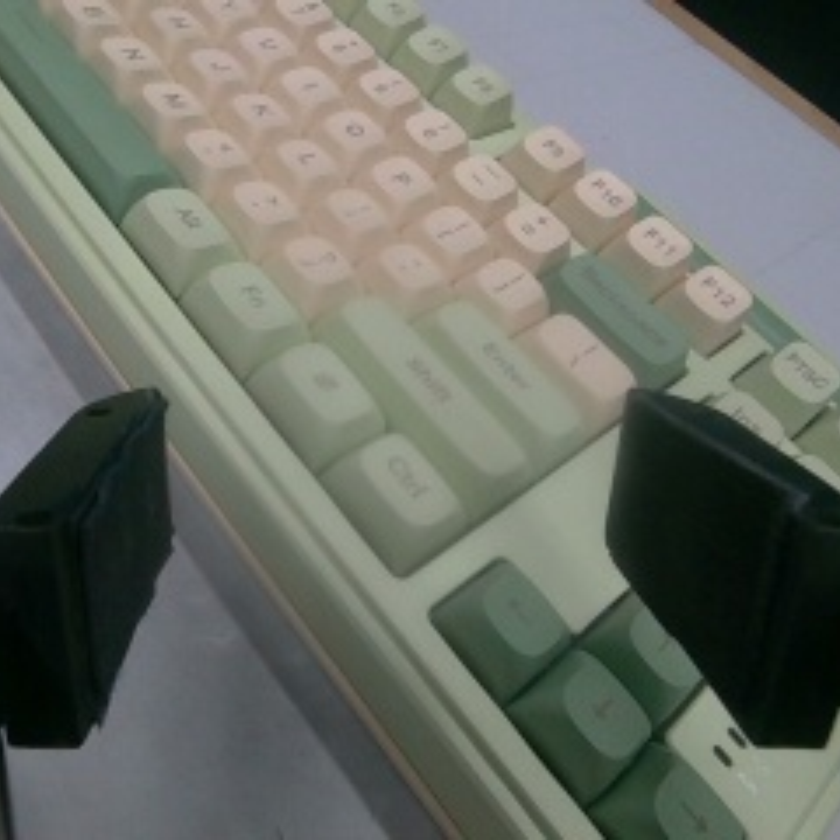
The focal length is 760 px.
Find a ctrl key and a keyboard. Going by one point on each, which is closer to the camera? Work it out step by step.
Ctrl key: pixel (386, 484), depth ≈ 13.3 cm
Keyboard: pixel (344, 253), depth ≈ 16.8 cm
Comparison: 13.3 < 16.8
Answer: ctrl key
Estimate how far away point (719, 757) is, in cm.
12.6
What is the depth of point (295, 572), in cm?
13.3
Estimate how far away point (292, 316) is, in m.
0.149
